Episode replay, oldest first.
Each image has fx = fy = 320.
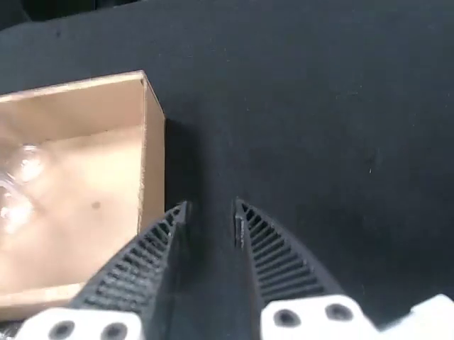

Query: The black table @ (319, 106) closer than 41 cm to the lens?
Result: yes
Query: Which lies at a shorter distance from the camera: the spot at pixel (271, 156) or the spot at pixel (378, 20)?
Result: In the comparison between the spot at pixel (271, 156) and the spot at pixel (378, 20), the closer to the camera is the spot at pixel (271, 156).
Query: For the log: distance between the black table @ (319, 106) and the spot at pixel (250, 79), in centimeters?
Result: Measured point to point, the black table @ (319, 106) and the spot at pixel (250, 79) are 6.5 cm apart.
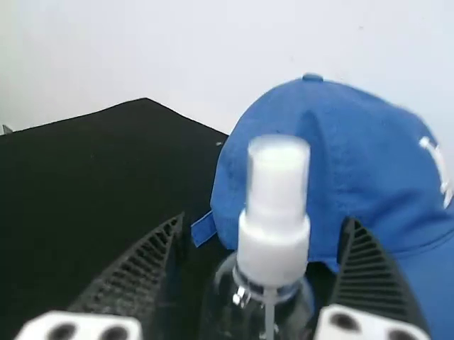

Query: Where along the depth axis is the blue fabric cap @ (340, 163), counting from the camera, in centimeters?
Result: The camera sees the blue fabric cap @ (340, 163) at a depth of 21.3 cm.
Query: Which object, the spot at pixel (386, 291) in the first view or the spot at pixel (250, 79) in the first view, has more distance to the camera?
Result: Of the spot at pixel (386, 291) in the first view and the spot at pixel (250, 79) in the first view, the one with the larger depth is the spot at pixel (250, 79) in the first view.
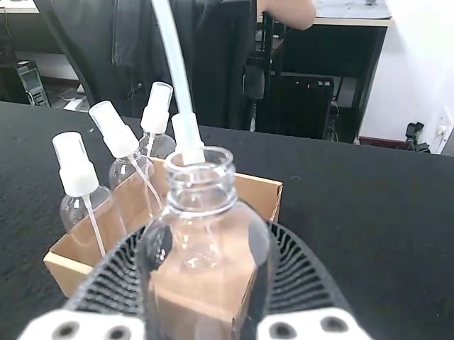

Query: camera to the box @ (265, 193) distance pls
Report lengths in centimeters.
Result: Looking through the camera, the box @ (265, 193) is about 31.5 cm away.
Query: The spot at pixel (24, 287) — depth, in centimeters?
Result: The distance from the camera to the spot at pixel (24, 287) is 27.2 cm.
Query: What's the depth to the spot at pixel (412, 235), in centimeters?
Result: In camera coordinates, the spot at pixel (412, 235) has a depth of 30.8 cm.
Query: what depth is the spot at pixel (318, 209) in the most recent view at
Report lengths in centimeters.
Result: The z-distance from the camera to the spot at pixel (318, 209) in the most recent view is 34.4 cm.
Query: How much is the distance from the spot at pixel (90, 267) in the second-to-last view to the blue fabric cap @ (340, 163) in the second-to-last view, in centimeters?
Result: The blue fabric cap @ (340, 163) in the second-to-last view lies at a distance from the spot at pixel (90, 267) in the second-to-last view of about 18.7 cm.
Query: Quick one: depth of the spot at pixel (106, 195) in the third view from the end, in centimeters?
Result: The range from the camera to the spot at pixel (106, 195) in the third view from the end is 24.3 cm.
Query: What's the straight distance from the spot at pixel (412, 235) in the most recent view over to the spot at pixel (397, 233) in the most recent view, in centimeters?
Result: The straight-line distance between the spot at pixel (412, 235) in the most recent view and the spot at pixel (397, 233) in the most recent view is 1.3 cm.
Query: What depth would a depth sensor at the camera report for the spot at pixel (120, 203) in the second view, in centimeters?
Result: The spot at pixel (120, 203) in the second view lies at roughly 29.2 cm from the camera.
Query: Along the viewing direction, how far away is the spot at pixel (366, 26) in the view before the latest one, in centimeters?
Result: Relative to the camera, the spot at pixel (366, 26) in the view before the latest one sits at a depth of 33.2 cm.
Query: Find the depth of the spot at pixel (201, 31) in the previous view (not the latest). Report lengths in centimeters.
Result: Seen from the camera, the spot at pixel (201, 31) in the previous view (not the latest) lies at a depth of 42.0 cm.
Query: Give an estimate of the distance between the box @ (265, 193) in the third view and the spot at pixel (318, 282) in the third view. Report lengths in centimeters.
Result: Going straight from the box @ (265, 193) in the third view to the spot at pixel (318, 282) in the third view covers 22.7 cm.
